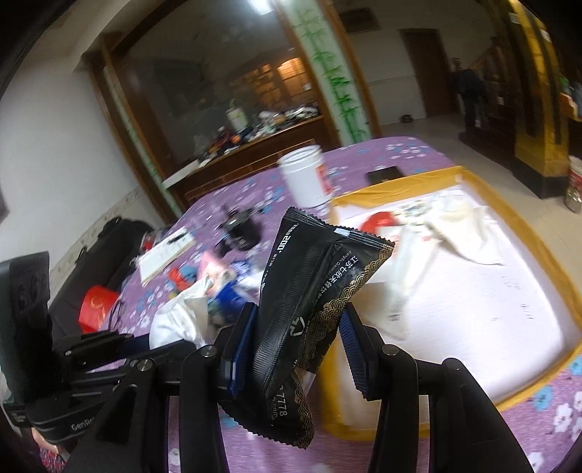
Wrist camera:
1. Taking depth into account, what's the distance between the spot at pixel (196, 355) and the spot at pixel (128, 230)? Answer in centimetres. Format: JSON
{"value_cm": 167.5}
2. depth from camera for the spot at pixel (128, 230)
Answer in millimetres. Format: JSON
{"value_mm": 1263}
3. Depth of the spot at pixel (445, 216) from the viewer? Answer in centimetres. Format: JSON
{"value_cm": 20.8}
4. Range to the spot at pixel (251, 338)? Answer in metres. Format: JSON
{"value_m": 0.089}
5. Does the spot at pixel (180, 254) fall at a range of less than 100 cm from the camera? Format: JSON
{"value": true}
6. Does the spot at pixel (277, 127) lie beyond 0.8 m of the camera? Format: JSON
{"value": true}
